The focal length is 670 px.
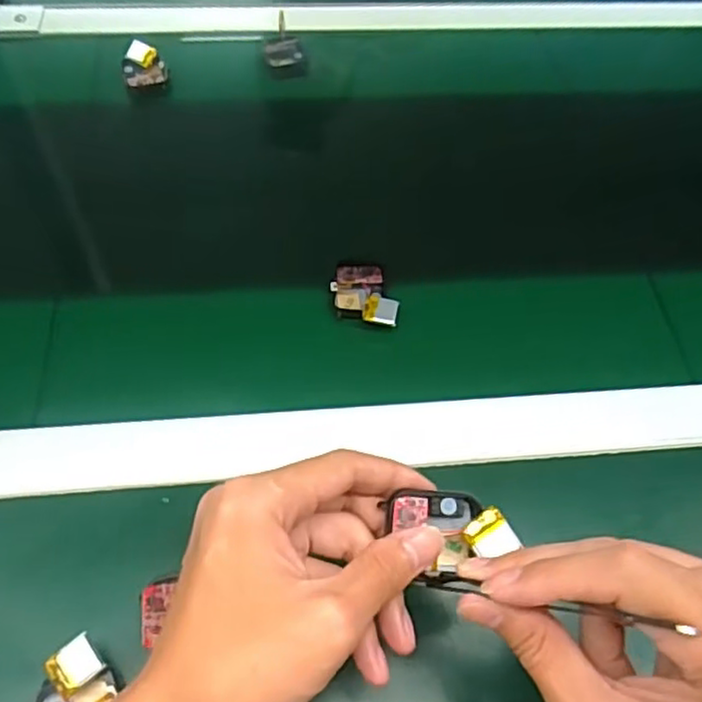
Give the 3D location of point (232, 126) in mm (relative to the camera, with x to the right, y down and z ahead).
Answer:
(-211, -401, 1197)

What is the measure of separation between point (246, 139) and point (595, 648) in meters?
1.121

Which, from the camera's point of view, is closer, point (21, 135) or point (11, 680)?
point (11, 680)

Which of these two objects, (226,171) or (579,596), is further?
(226,171)

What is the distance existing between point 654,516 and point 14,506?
352mm

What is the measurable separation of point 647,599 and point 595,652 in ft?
0.182

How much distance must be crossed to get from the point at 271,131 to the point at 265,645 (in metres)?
1.123

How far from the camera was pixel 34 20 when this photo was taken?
606 mm

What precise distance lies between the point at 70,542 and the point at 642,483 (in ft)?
1.041

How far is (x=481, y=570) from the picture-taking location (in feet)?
0.846

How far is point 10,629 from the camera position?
328mm

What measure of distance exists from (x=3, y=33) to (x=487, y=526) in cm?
60.4

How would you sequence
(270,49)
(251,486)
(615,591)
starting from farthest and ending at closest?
(270,49) > (251,486) > (615,591)

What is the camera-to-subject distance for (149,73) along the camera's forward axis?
56.3 centimetres

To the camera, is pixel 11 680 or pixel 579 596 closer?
pixel 579 596

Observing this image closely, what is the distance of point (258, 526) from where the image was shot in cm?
24.5

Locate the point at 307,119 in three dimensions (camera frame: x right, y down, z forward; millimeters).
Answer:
(-81, -428, 1239)

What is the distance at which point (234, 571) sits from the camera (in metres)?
0.240

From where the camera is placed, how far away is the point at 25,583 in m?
0.339

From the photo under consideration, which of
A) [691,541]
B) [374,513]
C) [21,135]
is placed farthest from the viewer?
[21,135]

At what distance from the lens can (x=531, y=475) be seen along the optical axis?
388mm

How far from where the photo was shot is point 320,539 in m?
0.287

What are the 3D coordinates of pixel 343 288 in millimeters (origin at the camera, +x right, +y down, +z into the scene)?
(-5, -42, 445)
